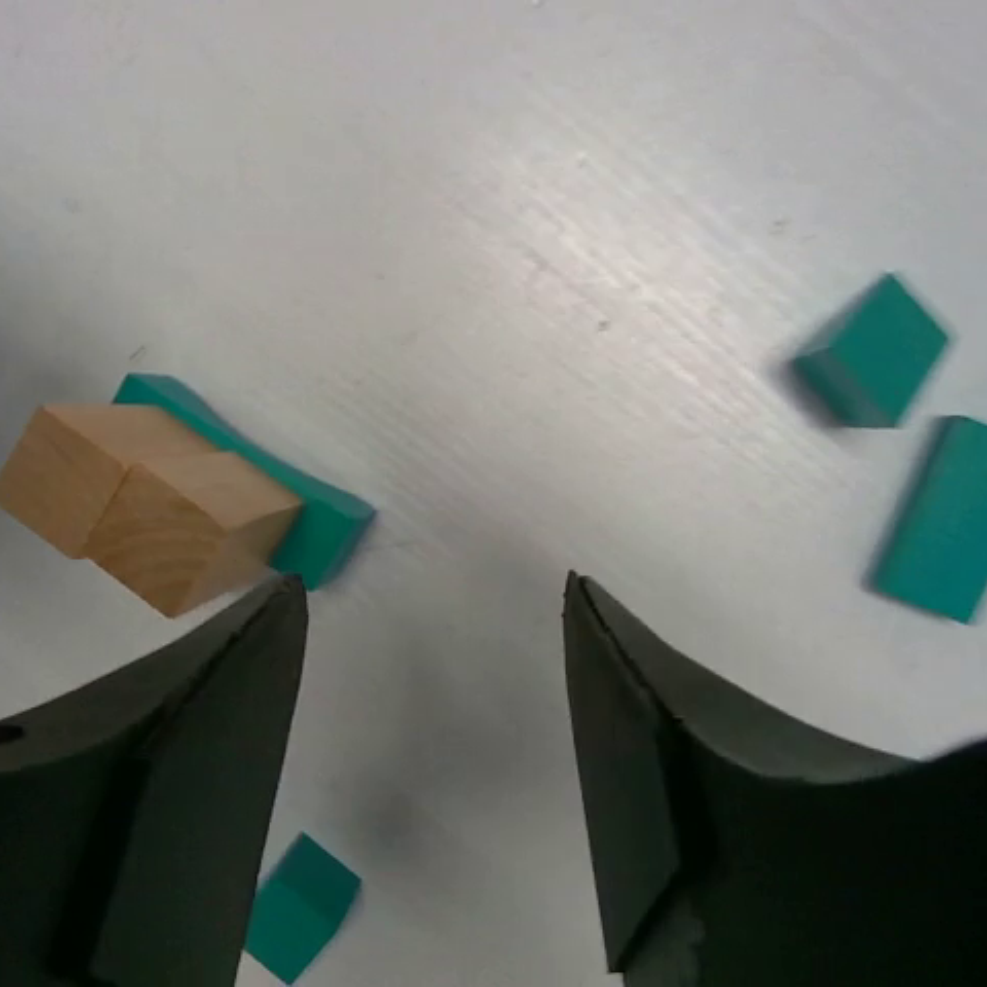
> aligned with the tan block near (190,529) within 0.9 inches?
No
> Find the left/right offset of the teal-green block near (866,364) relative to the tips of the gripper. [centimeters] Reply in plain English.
The sideways correction needed to align the end effector with the teal-green block near (866,364) is 9.7 centimeters to the right.
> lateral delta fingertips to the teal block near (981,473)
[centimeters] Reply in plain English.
The lateral move that lines the hand up with the teal block near (981,473) is 13.4 centimeters to the right.
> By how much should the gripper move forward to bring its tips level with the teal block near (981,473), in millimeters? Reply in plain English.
The teal block near (981,473) lies ahead of the gripper tips, along the gripper axis, by 51 millimeters.
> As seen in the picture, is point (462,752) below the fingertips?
Yes.
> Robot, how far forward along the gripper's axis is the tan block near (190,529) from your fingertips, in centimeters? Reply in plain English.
To be level with the tan block near (190,529), the gripper must still advance 1.9 centimeters.
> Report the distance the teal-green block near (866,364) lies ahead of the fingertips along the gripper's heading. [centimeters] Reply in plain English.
Looking down the gripper's axis, the fingertips are behind the teal-green block near (866,364) by 6.0 centimeters.
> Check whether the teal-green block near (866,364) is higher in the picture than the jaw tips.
Yes.
